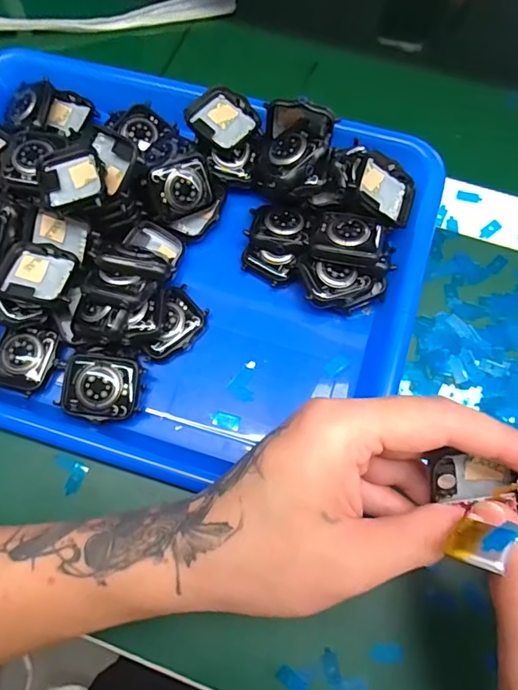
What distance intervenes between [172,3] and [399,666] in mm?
485

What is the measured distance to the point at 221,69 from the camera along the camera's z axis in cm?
40.3

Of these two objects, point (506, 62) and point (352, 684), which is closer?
point (352, 684)

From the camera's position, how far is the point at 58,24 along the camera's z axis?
1.266ft

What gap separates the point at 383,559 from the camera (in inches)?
6.69

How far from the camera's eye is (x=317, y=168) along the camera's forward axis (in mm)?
293

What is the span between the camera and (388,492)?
0.216m

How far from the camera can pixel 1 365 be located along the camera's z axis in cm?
28.5

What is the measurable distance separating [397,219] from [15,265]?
237mm

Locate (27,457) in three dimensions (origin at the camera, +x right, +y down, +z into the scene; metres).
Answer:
(-0.148, 0.072, 0.303)

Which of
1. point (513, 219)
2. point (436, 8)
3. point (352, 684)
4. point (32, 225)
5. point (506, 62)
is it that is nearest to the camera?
point (352, 684)

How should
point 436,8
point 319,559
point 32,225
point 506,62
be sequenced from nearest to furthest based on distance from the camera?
point 319,559, point 32,225, point 436,8, point 506,62

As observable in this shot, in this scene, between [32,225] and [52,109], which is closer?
[32,225]

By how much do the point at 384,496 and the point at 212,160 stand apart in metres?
0.231

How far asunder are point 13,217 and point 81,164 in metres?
0.052

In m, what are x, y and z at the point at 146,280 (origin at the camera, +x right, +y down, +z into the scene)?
(-0.066, -0.038, 0.277)

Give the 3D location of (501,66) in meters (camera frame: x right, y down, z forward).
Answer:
(0.780, -0.898, 1.524)

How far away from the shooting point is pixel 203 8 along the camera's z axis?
0.382m

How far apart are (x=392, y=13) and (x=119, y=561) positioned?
93.6 centimetres

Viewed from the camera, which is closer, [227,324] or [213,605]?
[213,605]

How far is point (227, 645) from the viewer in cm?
24.7

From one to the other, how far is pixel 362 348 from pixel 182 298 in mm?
115

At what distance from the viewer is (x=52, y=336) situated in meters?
0.288
